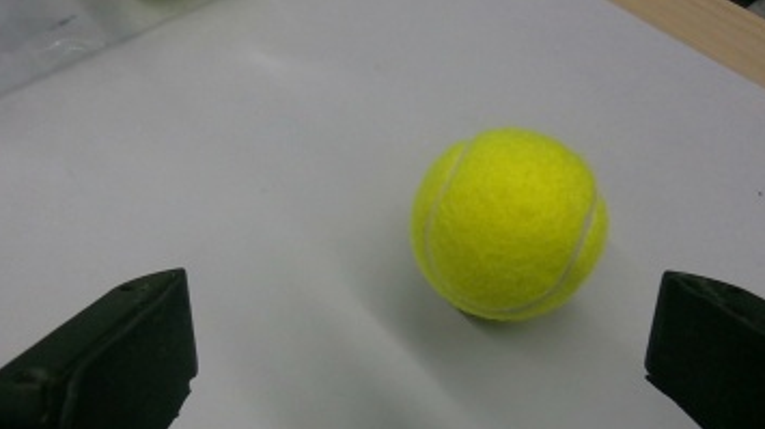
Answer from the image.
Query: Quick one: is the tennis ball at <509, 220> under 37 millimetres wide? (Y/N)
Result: N
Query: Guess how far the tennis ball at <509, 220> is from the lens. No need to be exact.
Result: 137 millimetres
